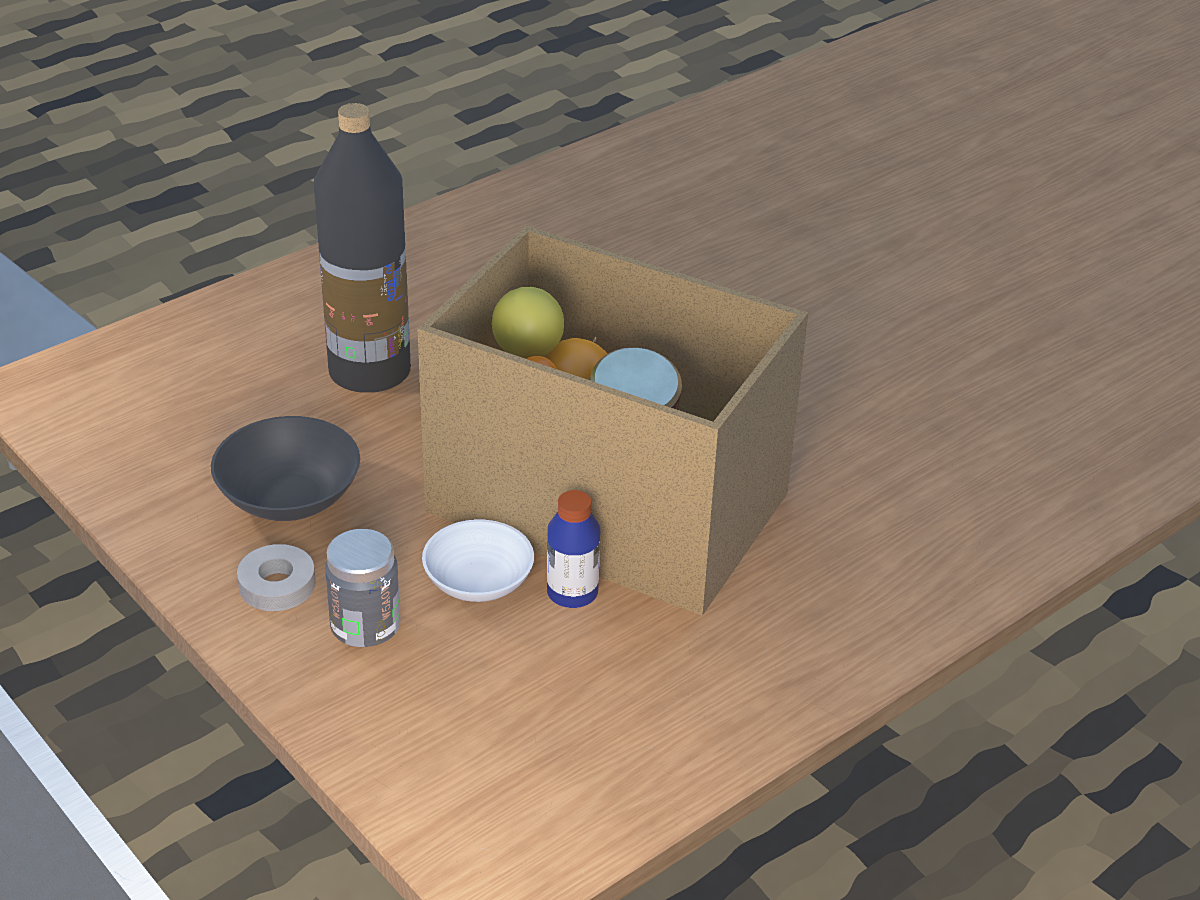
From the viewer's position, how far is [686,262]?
2.22 metres

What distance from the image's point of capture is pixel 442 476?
5.996 feet

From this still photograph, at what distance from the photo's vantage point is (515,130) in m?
4.32

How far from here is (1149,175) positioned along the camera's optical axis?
7.888 ft

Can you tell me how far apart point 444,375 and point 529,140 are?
261.8cm

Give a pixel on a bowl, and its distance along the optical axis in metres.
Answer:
(478,559), 1.812 metres

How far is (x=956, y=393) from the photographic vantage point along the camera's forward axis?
204.1 centimetres

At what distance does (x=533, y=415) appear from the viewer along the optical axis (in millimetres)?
1723

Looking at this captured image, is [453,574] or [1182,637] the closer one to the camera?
[453,574]

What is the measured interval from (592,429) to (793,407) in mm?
230

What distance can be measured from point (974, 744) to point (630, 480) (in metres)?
1.39

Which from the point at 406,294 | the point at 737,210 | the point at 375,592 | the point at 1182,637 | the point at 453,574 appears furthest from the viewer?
the point at 1182,637

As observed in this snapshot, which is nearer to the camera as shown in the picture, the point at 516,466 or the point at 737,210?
the point at 516,466

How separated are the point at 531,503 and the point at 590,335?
0.20m

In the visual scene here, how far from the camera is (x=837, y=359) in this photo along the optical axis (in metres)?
2.08

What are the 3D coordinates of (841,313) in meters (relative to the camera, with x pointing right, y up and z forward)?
(0.272, 0.154, 2.151)

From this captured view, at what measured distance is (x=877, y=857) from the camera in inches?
107.85

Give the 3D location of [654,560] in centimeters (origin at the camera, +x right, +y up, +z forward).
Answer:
(5.0, -10.2, 175.5)
